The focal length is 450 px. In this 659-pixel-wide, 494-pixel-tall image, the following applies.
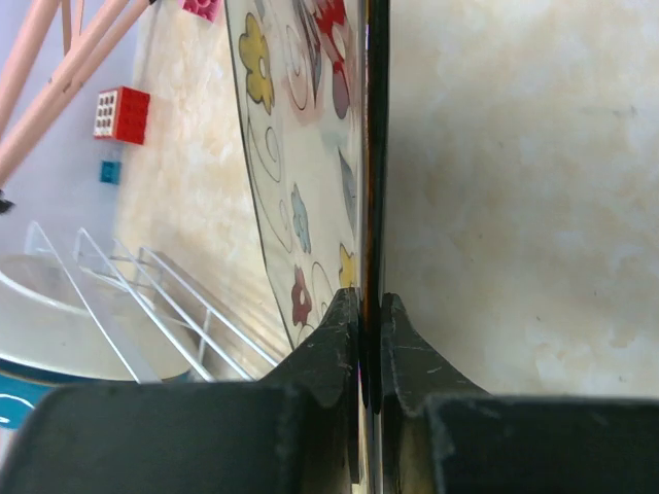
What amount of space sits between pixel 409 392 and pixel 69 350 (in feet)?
0.91

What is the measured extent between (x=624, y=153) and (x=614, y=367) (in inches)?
3.38

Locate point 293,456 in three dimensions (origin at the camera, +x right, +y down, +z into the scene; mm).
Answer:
(-2, 15, 31)

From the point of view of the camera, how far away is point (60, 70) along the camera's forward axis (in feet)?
1.35

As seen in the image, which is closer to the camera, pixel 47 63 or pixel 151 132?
pixel 47 63

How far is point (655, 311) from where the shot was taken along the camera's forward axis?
0.16 meters

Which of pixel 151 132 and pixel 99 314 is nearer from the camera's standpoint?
pixel 99 314

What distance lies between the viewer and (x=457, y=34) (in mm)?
232

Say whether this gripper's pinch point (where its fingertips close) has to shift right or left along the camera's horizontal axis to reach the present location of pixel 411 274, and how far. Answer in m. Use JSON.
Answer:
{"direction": "right", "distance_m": 0.032}

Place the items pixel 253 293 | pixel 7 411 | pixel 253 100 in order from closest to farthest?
1. pixel 253 100
2. pixel 7 411
3. pixel 253 293

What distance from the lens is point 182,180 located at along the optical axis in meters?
0.48

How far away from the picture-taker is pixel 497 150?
0.21 meters

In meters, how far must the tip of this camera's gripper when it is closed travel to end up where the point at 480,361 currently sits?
0.09

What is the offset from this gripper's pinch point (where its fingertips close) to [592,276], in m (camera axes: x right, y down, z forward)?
(0.095, -0.007, 0.025)

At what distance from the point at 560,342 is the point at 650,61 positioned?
119mm

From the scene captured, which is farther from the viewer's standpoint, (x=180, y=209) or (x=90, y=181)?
(x=90, y=181)

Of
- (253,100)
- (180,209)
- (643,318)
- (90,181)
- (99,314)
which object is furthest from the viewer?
(90,181)

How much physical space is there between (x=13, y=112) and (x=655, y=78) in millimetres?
547

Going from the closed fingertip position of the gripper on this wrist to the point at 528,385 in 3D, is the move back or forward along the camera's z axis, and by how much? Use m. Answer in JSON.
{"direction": "forward", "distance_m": 0.042}

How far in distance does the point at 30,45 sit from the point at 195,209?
0.22 m

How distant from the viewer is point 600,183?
0.569 ft

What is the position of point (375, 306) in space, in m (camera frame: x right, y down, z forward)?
(0.013, 0.016, 0.120)

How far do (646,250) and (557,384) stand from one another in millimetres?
66

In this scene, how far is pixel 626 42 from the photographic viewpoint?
16.9cm

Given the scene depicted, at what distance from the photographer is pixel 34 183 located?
0.61m

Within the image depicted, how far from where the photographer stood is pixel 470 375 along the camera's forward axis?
0.21m

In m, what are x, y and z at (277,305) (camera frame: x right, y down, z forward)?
(-0.038, 0.043, 0.338)
